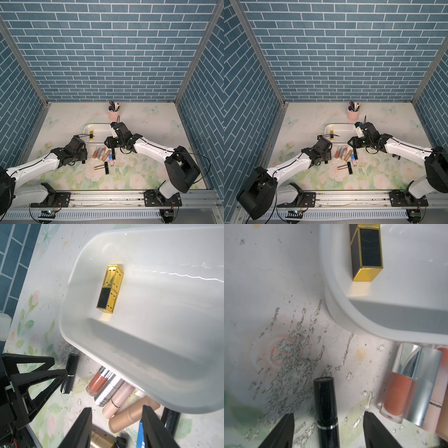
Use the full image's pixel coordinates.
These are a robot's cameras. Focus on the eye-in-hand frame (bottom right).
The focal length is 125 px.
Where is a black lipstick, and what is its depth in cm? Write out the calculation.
Position in the image: (325, 398)
Endpoints: (315, 413), (336, 411)
Size in the image = √((336 - 315)² + (413 - 411)²) = 21 px
Real size ≈ 1.9 cm
Depth = focal length × real size / size in the image = 125 × 1.9 / 21 = 11.3 cm
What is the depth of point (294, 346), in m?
0.129
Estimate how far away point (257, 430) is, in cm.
12.0
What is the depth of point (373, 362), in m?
0.141
